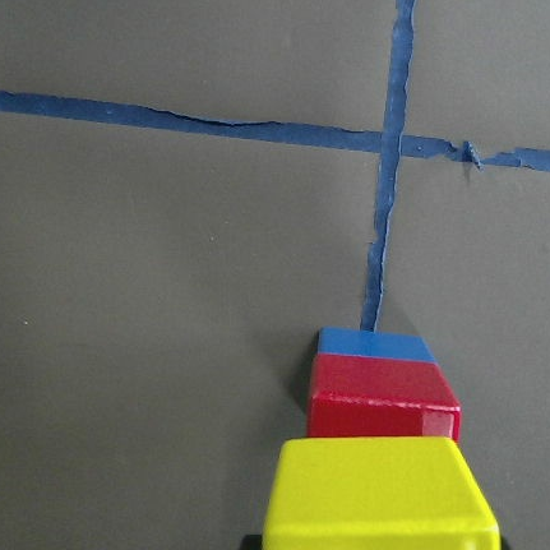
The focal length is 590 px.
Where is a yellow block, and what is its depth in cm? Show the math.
Location: (347, 493)
Opposite edges: (272, 493), (481, 493)
Span in pixels = 481 - 272 = 209 px
Actual span ≈ 4.8 cm
Distance = focal length * actual span / span in pixels = 590 * 4.8 / 209 = 13.6 cm
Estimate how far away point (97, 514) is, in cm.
29.6
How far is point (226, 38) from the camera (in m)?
0.28
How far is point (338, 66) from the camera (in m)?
0.28
